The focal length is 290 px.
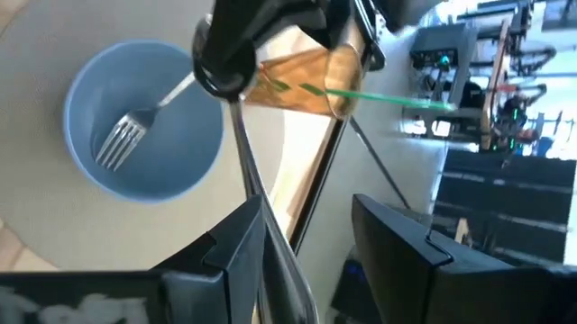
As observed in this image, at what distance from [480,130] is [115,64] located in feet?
11.796

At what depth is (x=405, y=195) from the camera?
12.579 feet

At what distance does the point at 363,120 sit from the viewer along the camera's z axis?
8.696 ft

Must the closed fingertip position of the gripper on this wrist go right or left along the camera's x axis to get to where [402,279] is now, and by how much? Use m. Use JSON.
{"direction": "right", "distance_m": 0.018}

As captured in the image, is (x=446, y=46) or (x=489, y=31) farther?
(x=489, y=31)

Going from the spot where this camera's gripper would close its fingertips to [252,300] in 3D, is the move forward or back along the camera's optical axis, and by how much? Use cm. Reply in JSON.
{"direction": "back", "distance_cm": 2.5}

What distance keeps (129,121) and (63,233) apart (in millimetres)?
128

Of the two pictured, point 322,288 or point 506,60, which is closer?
point 322,288

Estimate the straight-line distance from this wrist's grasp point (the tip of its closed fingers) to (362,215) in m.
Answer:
0.020

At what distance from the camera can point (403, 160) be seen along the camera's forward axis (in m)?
3.629

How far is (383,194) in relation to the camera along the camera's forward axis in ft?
10.713

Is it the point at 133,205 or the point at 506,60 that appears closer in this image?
the point at 133,205

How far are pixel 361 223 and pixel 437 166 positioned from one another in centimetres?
483.5

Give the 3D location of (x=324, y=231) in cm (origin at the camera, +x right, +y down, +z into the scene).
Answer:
(30.5, 57.4, 239.4)

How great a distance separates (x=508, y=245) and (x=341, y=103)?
420.9cm

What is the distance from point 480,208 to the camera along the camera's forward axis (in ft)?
12.461

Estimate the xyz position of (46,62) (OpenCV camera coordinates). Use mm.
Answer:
(-215, -88, 259)

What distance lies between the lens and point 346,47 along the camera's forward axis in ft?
1.122

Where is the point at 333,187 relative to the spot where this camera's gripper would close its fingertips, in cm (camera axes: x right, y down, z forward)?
(37.0, 19.7, 229.9)

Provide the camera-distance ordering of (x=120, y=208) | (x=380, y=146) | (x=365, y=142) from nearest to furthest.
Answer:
(x=120, y=208) < (x=365, y=142) < (x=380, y=146)

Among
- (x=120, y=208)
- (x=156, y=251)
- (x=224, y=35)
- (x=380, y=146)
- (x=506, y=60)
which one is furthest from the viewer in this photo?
(x=506, y=60)

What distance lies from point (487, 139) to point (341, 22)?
3.684 m

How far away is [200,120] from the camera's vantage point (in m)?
0.332

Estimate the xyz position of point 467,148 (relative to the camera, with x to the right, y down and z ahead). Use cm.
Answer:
(254.4, -17.5, 409.8)

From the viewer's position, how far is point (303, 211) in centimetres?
60.1

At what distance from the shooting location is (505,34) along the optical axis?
3160 millimetres

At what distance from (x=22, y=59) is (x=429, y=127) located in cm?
379.2
